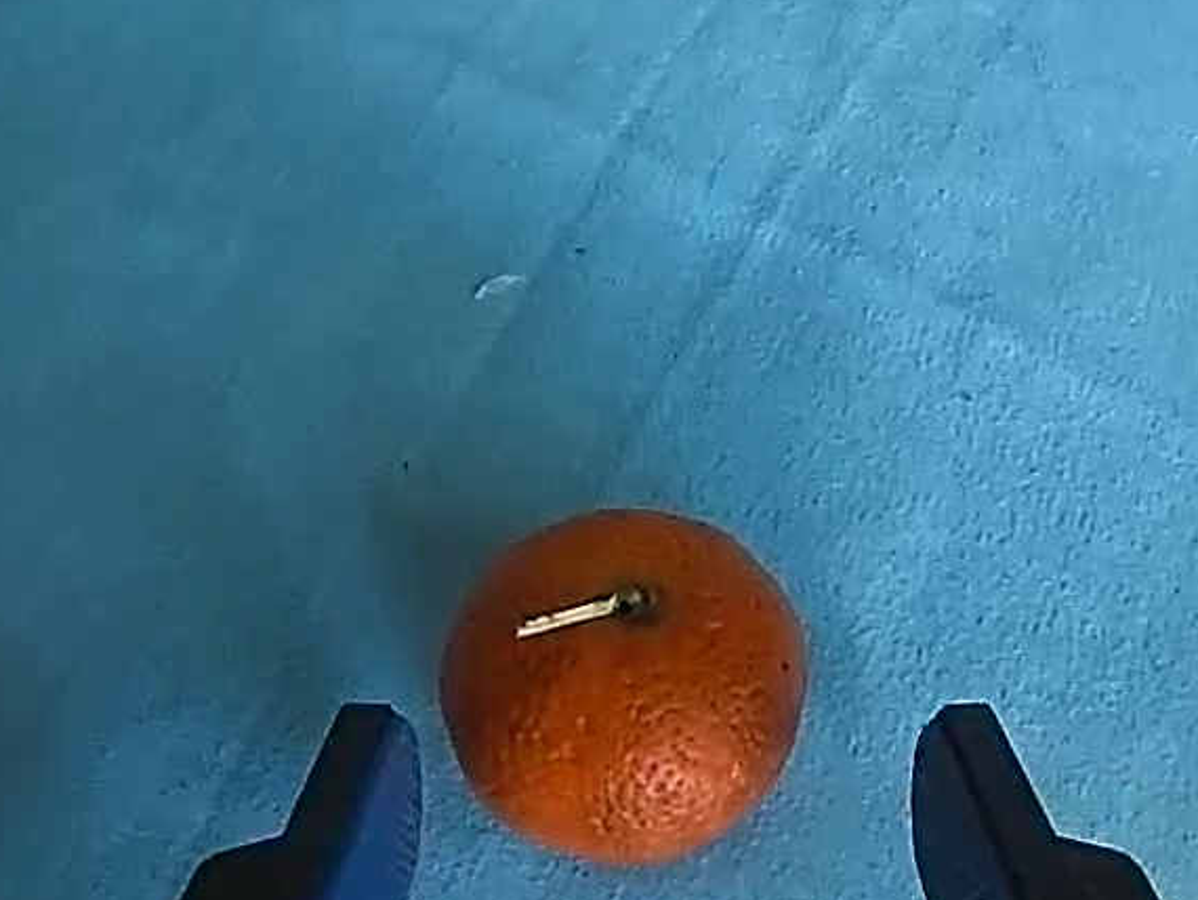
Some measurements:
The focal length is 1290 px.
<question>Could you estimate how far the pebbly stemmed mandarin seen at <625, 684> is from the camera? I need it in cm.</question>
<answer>~11.3 cm.</answer>
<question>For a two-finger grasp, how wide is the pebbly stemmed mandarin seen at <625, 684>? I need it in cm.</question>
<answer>~3.5 cm.</answer>
